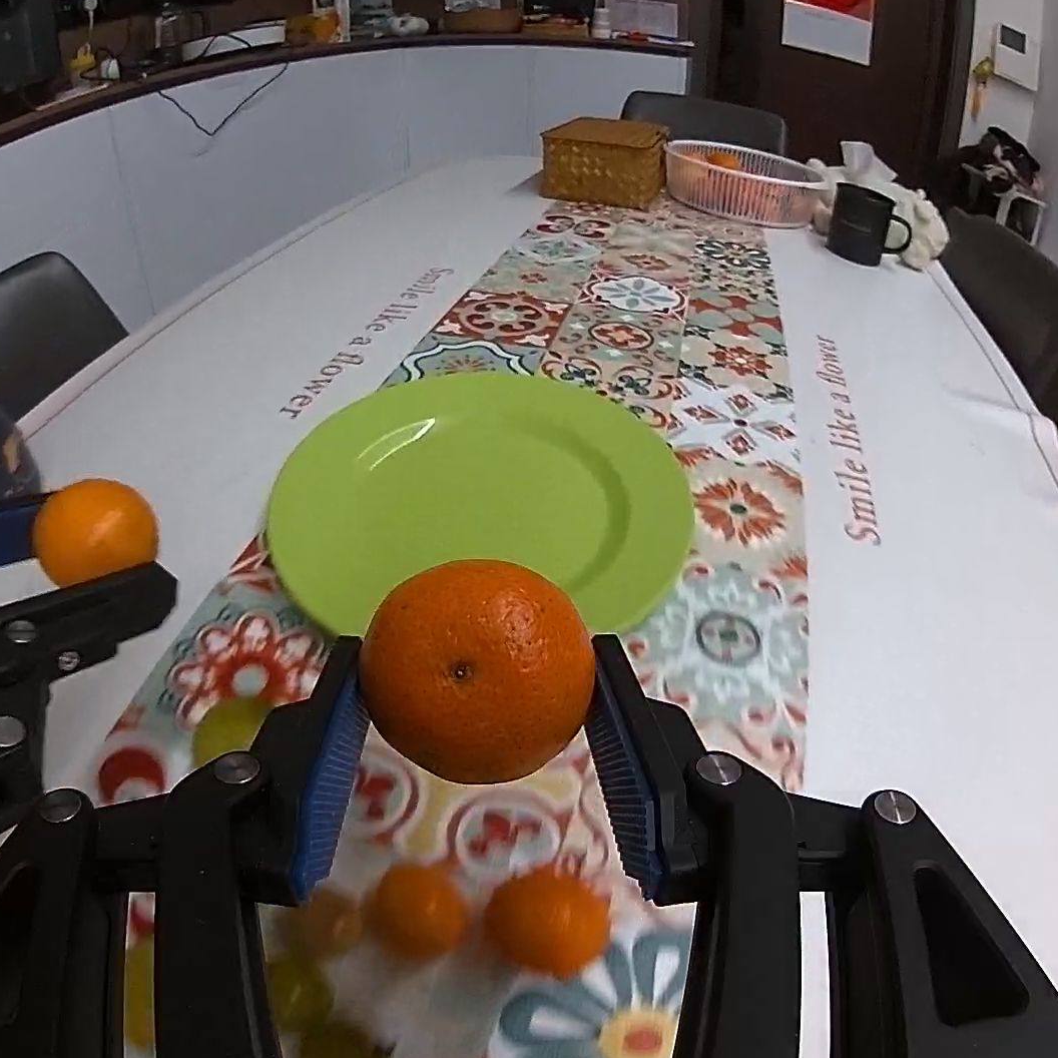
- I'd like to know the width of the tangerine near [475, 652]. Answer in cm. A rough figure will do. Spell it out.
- four centimetres
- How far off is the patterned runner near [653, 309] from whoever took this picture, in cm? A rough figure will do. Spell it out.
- fifty-two centimetres
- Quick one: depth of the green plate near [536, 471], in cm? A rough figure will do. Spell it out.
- thirty-five centimetres
